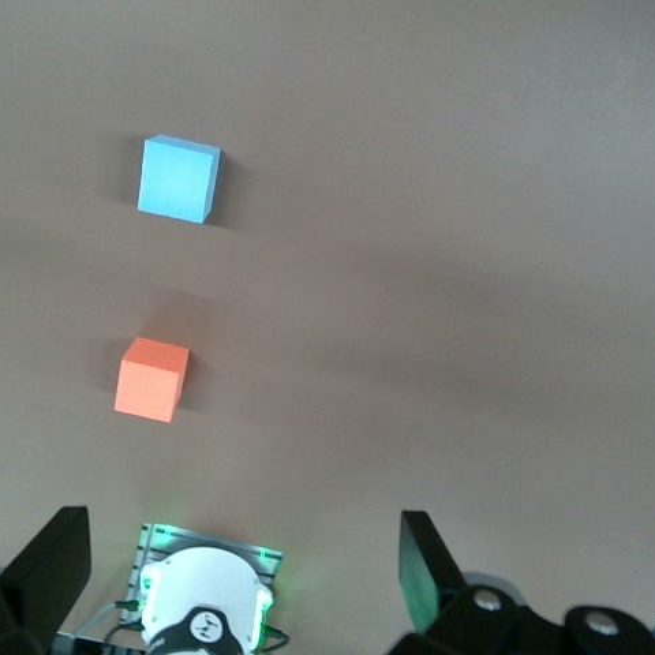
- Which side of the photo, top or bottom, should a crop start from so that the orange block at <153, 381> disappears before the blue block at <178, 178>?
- bottom
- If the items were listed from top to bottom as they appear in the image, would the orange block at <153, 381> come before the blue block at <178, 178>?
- no
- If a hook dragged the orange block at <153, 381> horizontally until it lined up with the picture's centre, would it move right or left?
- right
